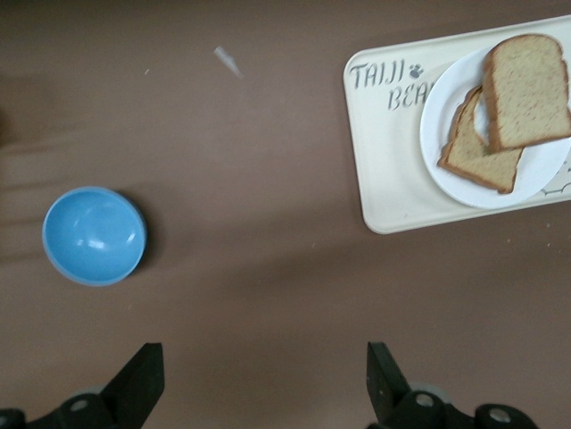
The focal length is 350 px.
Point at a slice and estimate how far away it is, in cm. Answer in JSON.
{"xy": [526, 78], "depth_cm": 44.6}
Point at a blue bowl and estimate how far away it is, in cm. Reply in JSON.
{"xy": [94, 234], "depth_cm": 50.0}
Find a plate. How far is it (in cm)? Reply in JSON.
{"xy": [542, 161], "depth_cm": 50.4}
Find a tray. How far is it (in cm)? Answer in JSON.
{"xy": [389, 80], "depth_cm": 49.6}
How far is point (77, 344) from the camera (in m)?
0.54
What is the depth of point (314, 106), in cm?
49.8
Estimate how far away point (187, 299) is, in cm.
53.3
